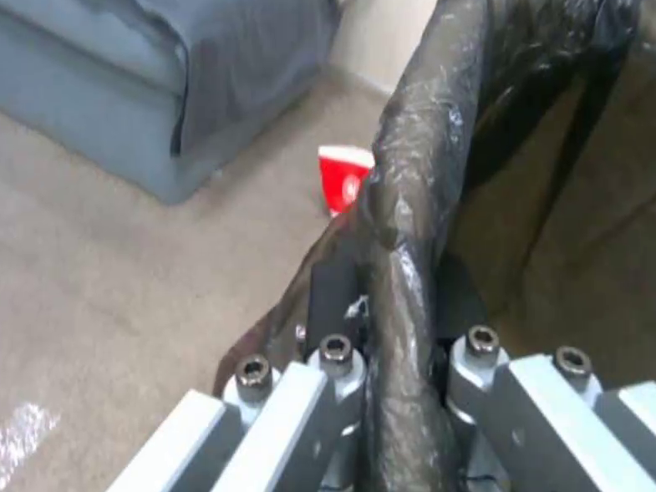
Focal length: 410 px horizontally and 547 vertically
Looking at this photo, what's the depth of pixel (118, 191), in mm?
742 mm.
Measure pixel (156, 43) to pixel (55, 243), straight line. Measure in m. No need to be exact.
0.28 m.
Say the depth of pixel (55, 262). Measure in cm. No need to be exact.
61 cm.
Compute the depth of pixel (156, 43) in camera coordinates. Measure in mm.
578 mm.
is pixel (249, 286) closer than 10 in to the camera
No.
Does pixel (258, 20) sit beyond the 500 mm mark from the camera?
Yes.
